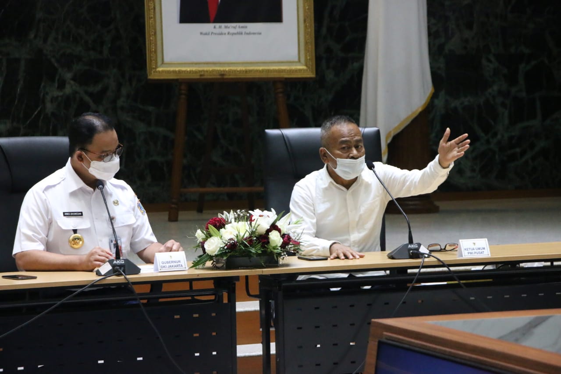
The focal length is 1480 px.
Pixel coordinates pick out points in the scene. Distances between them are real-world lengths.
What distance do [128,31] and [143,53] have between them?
9.7 inches

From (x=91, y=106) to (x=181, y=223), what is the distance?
264 centimetres

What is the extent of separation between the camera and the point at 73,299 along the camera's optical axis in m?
4.52

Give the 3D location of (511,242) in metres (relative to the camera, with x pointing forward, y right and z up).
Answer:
(8.31, 1.30, -0.31)

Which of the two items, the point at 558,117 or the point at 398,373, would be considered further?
the point at 558,117

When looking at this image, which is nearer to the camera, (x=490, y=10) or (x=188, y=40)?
(x=188, y=40)

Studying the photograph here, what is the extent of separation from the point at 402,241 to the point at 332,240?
3276 mm

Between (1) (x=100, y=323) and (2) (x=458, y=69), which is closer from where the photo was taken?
(1) (x=100, y=323)

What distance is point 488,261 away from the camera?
4898 millimetres

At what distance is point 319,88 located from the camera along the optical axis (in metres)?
13.8

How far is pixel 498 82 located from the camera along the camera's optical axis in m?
14.3

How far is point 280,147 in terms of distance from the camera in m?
6.22

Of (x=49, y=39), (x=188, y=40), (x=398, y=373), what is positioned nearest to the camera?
(x=398, y=373)

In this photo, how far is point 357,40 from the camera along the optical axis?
1380 centimetres

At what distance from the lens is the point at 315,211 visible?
19.4 ft

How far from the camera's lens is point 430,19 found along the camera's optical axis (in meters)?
14.0

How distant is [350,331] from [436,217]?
21.3 feet

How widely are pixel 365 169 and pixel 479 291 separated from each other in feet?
3.56

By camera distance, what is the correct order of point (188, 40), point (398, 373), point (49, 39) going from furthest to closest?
point (49, 39), point (188, 40), point (398, 373)

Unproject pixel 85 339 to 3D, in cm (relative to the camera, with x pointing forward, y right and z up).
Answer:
(446, -59, -46)

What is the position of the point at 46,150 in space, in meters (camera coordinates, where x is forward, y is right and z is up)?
(5.70, -0.90, 0.14)

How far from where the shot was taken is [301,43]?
1044cm

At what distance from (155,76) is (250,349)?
13.5 ft
